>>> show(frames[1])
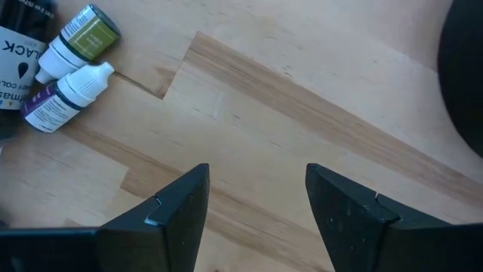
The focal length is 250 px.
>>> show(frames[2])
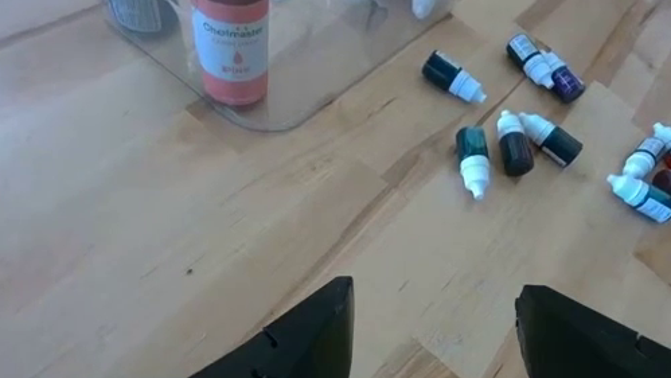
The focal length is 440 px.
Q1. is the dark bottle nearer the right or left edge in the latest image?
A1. Right.

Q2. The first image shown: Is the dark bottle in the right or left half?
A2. Left.

